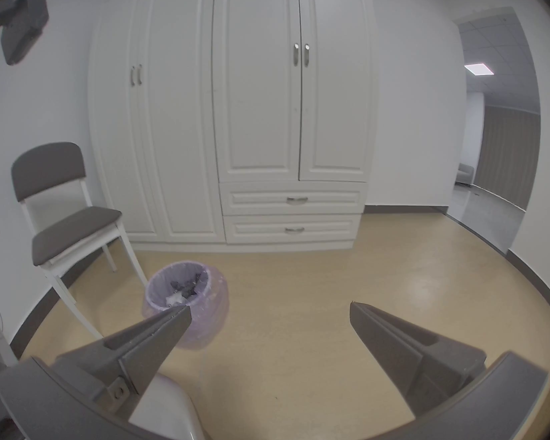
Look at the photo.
the surface at (217, 341) ↔ the surface at (385, 78) distance ... 80.7 inches
the surface at (217, 341) range from camera ... 21.4 inches
proximity winner the surface at (344, 237) vs the surface at (417, 225) ... the surface at (344, 237)
estimated depth of the surface at (310, 95) ... 26.7 inches
the surface at (382, 303) depth (from camera) ... 27.3 inches
estimated 3D distance, the surface at (417, 225) to the surface at (344, 237) ... 40.3 inches
dist the surface at (310, 95) to the surface at (382, 303) ... 39.8 inches
